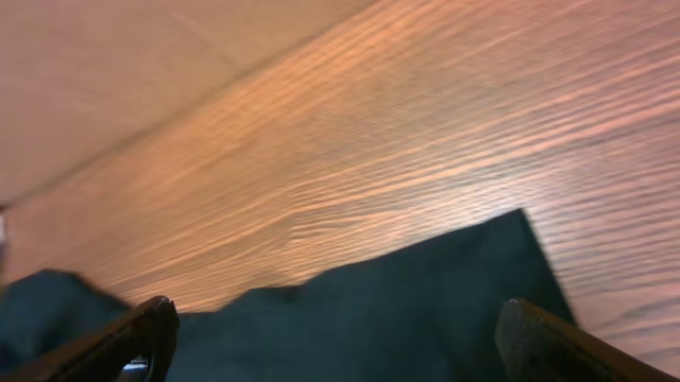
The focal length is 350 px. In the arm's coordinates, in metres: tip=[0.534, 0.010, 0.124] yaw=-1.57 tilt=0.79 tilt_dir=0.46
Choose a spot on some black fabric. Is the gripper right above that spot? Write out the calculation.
Black fabric: pixel (388, 319)
Going straight down, the gripper lands at: (426, 297)
Error right in the picture: about -0.025 m
Error up in the picture: about -0.014 m
Picture right, in the arm's axes = (cos(yaw), sin(yaw)) = (cos(-1.57), sin(-1.57)) = (0.001, -1.000)
Picture up, in the arm's axes = (-sin(yaw), cos(yaw)) = (1.000, 0.001)
Move = error right * picture right + error up * picture up = -0.025 * (0.001, -1.000) + (-0.014) * (1.000, 0.001) = (-0.014, 0.025) m
Target = tip + move = (0.534, 0.010) + (-0.014, 0.025) = (0.520, 0.035) m
Distance to move = sqrt((-0.014)^2 + 0.025^2) = 0.029 m
Lined up (within 0.02 m)? 0.029 >= 0.02, so no
